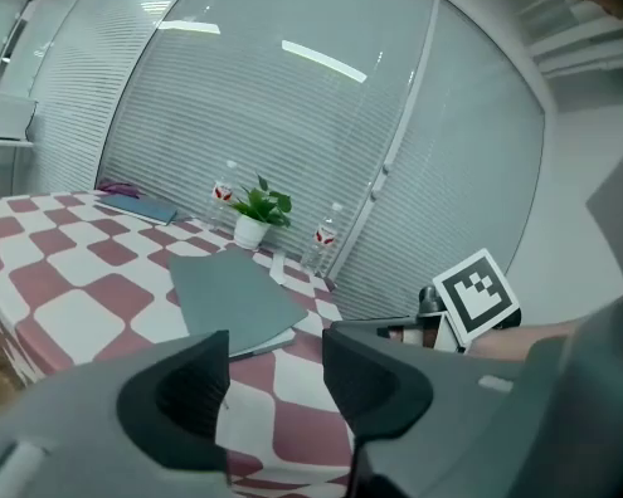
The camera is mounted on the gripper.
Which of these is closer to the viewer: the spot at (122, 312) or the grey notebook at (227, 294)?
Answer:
The spot at (122, 312)
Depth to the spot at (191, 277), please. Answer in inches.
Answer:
10.4 inches
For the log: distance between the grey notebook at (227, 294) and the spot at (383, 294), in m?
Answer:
0.729 metres
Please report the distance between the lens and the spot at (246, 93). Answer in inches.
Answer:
20.2 inches
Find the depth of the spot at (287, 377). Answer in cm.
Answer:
20.6 centimetres
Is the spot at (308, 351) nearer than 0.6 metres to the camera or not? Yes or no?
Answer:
Yes
